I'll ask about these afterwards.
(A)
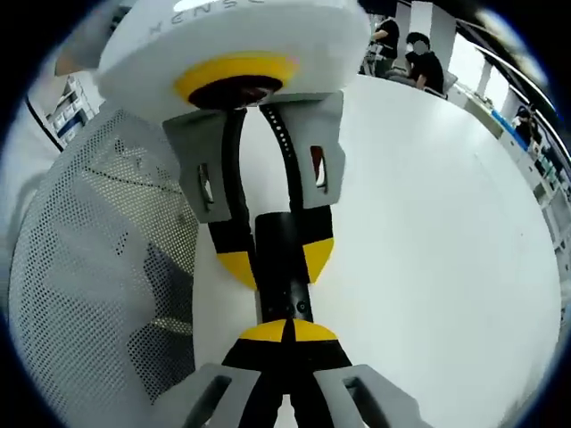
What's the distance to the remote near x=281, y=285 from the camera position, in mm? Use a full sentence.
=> Looking through the camera, the remote near x=281, y=285 is about 132mm away.
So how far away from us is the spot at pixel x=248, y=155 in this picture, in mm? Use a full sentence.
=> The photo places the spot at pixel x=248, y=155 at a depth of 230mm.
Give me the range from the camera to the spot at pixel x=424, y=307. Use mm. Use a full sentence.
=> The spot at pixel x=424, y=307 has a depth from the camera of 128mm.
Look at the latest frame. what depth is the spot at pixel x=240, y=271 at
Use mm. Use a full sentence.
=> From the look of it, the spot at pixel x=240, y=271 is 125mm from the camera.
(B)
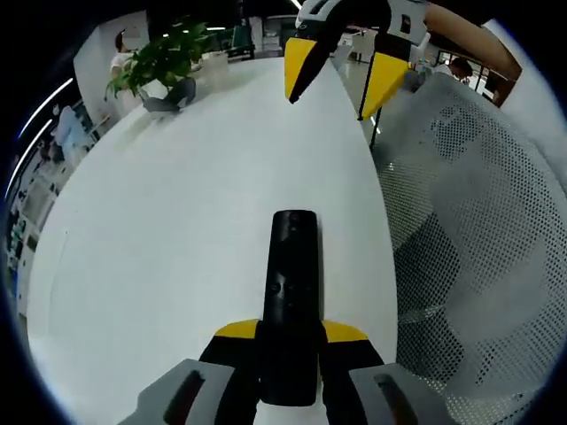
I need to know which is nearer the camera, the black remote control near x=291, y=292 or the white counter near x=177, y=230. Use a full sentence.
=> Looking at the black remote control near x=291, y=292 and the white counter near x=177, y=230, what sits nearer the lens is the black remote control.
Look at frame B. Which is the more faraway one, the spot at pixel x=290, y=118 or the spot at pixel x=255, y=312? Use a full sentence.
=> Looking at the spot at pixel x=290, y=118 and the spot at pixel x=255, y=312, the one further back is the spot at pixel x=290, y=118.
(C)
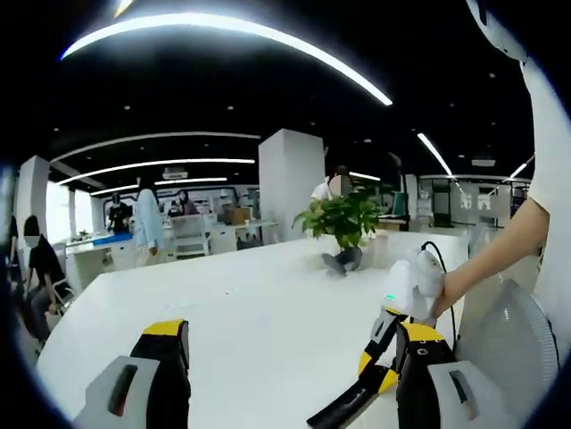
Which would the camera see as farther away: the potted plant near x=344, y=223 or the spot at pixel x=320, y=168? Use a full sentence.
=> Between the spot at pixel x=320, y=168 and the potted plant near x=344, y=223, the one that lies farther from the camera is the spot at pixel x=320, y=168.
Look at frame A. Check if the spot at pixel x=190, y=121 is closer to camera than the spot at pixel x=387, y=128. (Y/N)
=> Y
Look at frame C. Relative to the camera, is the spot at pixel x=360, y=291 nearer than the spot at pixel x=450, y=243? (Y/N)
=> Y
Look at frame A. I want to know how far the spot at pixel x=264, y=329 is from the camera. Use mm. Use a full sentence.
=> The depth of the spot at pixel x=264, y=329 is 85mm.
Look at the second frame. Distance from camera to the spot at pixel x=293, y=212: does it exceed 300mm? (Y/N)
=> N
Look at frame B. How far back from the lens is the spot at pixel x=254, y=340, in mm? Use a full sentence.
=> The distance between the lens and the spot at pixel x=254, y=340 is 79mm.
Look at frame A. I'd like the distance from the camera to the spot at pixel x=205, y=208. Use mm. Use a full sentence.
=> The depth at the spot at pixel x=205, y=208 is 99mm.
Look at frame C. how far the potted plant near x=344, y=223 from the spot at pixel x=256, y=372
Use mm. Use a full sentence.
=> The estimated distance from the spot at pixel x=256, y=372 to the potted plant near x=344, y=223 is 617mm.
